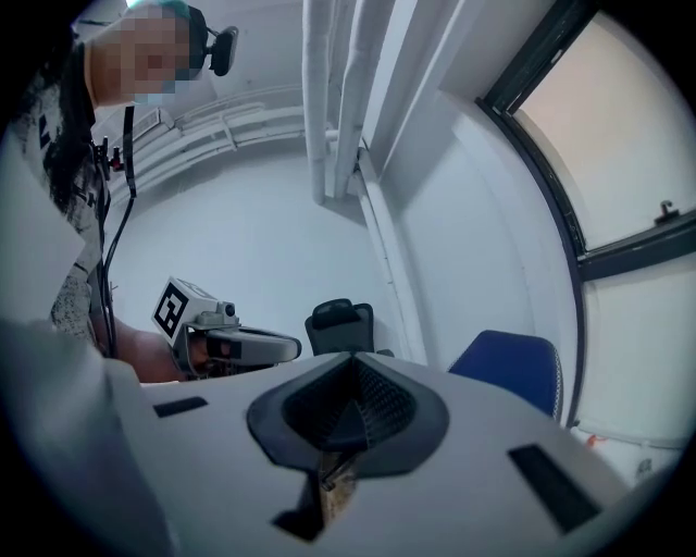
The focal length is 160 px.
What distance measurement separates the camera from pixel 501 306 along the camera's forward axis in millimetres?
507

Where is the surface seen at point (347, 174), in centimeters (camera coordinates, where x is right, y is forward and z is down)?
(-2.9, 116.3, -78.3)

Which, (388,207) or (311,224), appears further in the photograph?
(311,224)

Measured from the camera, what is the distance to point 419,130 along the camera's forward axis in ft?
2.221

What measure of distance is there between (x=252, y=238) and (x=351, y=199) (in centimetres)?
101.9

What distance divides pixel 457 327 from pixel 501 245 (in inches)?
20.26

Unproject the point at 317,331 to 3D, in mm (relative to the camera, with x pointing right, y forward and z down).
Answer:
(-257, 1182, 426)

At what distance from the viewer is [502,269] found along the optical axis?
0.483m

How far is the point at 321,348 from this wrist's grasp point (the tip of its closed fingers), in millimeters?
1147

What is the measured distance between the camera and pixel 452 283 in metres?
0.776

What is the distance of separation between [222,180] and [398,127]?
1827 millimetres

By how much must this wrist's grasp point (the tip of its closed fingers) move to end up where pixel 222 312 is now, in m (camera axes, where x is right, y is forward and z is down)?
(-0.163, 0.075, -0.003)

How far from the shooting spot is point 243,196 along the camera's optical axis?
139.2cm

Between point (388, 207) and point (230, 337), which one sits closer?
point (230, 337)

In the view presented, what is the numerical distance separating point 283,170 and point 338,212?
0.809 metres

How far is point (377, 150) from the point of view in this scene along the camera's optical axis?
104.3 centimetres

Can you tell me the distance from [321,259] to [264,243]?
0.533 meters

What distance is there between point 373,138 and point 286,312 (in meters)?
1.463

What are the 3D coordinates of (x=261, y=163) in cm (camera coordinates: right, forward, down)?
(-100.4, 149.4, -124.5)

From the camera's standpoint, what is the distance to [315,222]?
1454 millimetres

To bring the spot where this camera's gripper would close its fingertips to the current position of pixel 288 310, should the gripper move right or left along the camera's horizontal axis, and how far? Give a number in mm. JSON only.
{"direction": "left", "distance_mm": 502}

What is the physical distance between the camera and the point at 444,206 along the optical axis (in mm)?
714

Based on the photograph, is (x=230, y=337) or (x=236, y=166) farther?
(x=236, y=166)

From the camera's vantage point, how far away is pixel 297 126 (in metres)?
1.279

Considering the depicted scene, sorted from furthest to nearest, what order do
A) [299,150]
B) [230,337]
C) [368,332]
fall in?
[299,150] > [368,332] > [230,337]

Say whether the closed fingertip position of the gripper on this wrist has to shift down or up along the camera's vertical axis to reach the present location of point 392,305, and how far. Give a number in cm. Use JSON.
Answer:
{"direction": "down", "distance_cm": 14.4}

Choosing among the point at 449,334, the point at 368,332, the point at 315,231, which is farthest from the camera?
the point at 315,231
